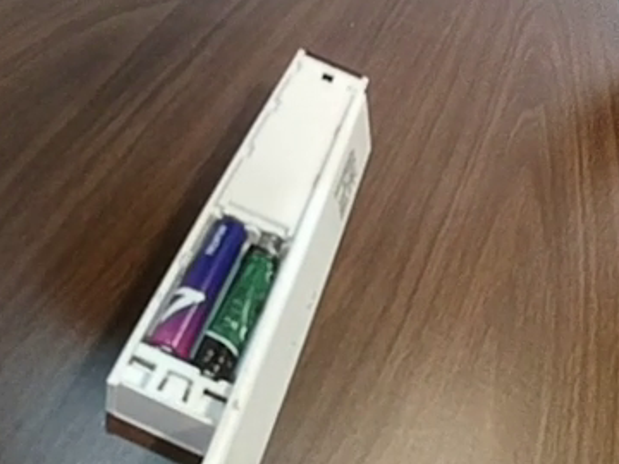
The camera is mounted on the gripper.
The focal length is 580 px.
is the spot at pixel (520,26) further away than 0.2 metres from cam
Yes
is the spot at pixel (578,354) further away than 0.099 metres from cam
Yes
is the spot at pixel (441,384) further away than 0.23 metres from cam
No
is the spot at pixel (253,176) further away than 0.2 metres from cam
No
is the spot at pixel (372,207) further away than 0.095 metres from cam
Yes
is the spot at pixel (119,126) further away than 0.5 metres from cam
No
